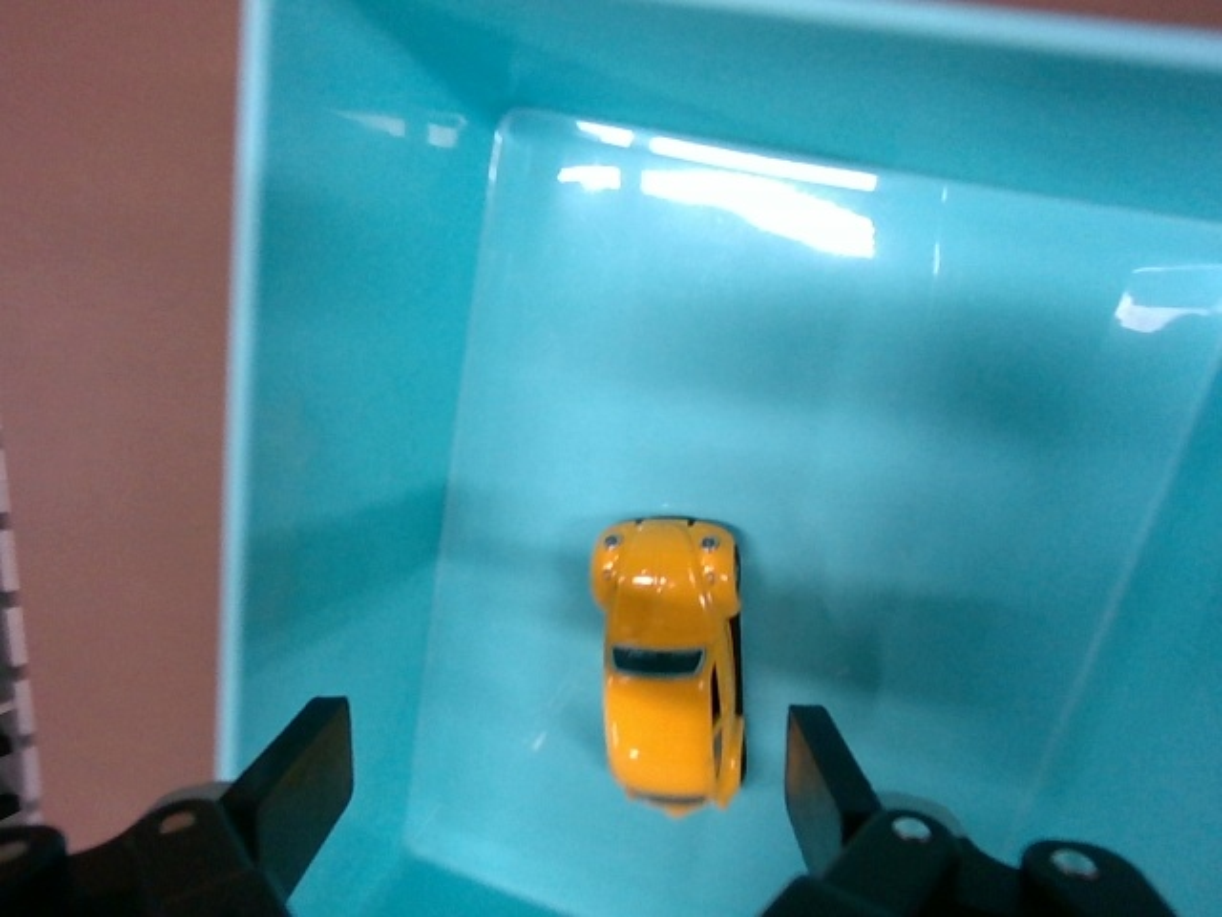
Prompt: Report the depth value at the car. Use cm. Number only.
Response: 22.7

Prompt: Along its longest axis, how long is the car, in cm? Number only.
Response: 9.6

